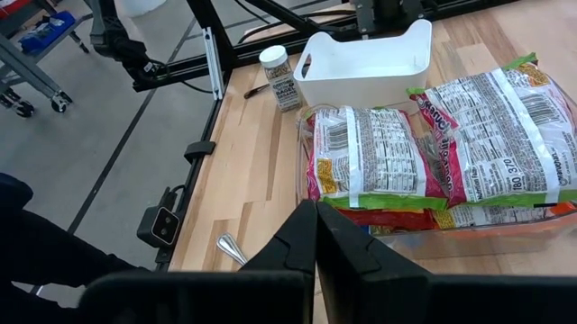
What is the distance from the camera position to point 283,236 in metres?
0.07

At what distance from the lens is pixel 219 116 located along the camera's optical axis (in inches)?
23.40

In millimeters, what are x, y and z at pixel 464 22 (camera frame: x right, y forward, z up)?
(329, 546, 267)

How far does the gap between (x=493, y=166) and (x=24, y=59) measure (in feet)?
11.79

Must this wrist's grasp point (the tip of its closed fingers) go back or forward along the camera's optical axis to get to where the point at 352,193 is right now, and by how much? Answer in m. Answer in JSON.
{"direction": "forward", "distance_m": 0.142}

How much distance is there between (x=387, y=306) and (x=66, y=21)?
166.75 inches

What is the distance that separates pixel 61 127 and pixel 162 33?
1.50 meters

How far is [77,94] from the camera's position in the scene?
123.18 inches

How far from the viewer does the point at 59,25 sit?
10.118ft

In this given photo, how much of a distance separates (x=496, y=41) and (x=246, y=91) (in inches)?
18.17

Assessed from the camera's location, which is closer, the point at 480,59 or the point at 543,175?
the point at 543,175

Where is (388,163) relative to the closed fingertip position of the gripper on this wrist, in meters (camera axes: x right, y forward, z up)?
(0.074, 0.142, 0.019)

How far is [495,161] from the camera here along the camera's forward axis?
23.2 centimetres

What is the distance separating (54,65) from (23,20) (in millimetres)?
876

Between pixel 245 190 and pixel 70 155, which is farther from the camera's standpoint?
pixel 70 155

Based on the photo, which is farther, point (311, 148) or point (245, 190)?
point (245, 190)

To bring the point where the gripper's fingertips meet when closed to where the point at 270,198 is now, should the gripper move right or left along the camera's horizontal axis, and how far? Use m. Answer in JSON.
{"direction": "left", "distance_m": 0.038}

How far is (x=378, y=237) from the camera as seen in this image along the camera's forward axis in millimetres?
284

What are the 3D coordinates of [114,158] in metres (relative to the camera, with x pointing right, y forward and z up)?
(-1.301, 2.168, 0.038)

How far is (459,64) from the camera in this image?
1.578 ft

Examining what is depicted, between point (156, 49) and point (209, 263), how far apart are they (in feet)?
11.15

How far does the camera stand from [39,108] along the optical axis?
10.515 ft

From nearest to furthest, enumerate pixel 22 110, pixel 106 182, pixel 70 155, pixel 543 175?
1. pixel 543 175
2. pixel 106 182
3. pixel 70 155
4. pixel 22 110

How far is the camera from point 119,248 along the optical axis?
161.6 cm

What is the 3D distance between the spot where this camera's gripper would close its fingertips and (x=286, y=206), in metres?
0.30

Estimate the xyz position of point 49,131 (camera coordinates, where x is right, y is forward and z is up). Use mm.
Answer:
(-2309, 2785, 308)

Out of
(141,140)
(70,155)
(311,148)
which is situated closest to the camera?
(311,148)
